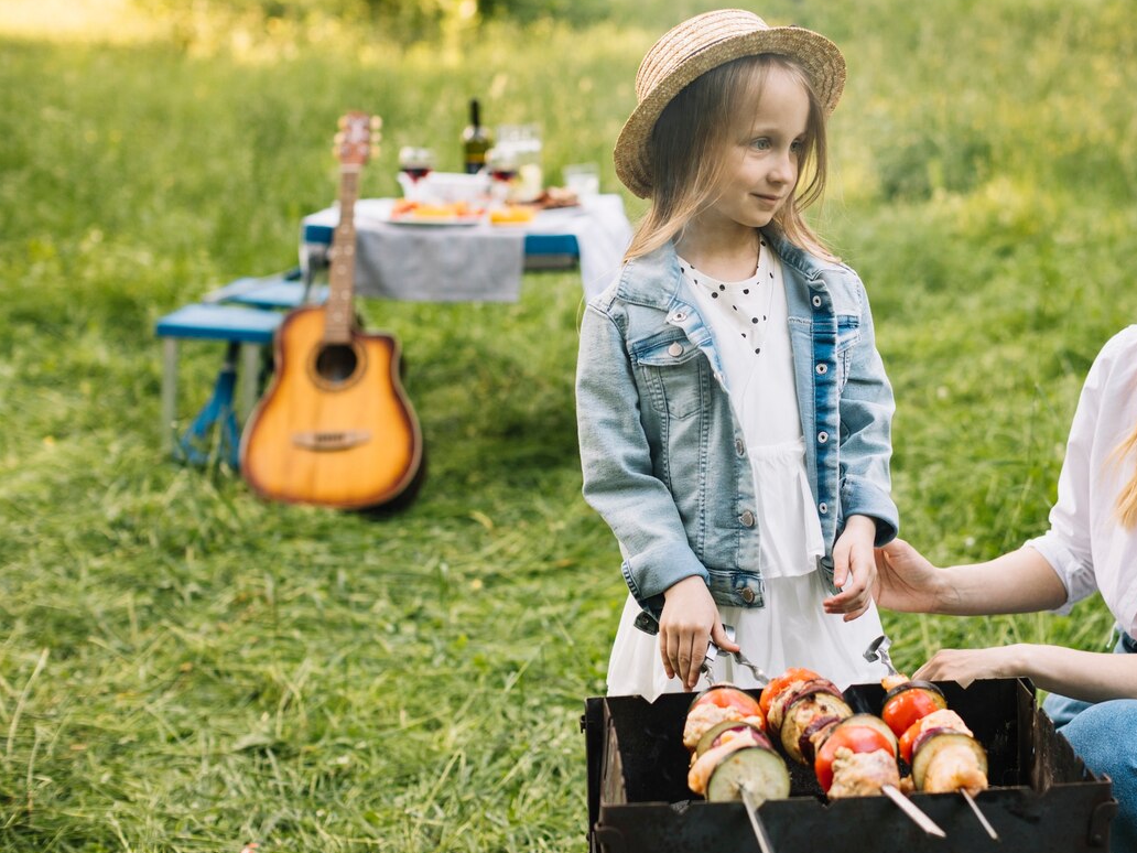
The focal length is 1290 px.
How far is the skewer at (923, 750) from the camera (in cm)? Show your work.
Endpoints: (874, 640), (998, 839)
True span ≈ 40.0 cm
Span in the image = √((998 - 874)² + (839 - 640)²) = 234 px
Depth = focal length · true span / span in the image = 1290 · 40.0 / 234 = 220.5 cm
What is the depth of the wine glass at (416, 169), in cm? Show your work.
Endpoints: (416, 147), (416, 199)
True span ≈ 22.5 cm
Span in the image = 199 - 147 = 52 px
Depth = focal length · true span / span in the image = 1290 · 22.5 / 52 = 558.2 cm
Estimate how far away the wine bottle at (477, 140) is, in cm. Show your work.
Endpoints: (476, 98), (476, 173)
True span ≈ 35.0 cm
Span in the image = 173 - 98 = 75 px
Depth = focal length · true span / span in the image = 1290 · 35.0 / 75 = 602.0 cm
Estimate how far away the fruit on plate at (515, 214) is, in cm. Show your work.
Endpoints: (487, 214), (535, 214)
True span ≈ 20.2 cm
Span in the image = 535 - 487 = 48 px
Depth = focal length · true span / span in the image = 1290 · 20.2 / 48 = 542.9 cm
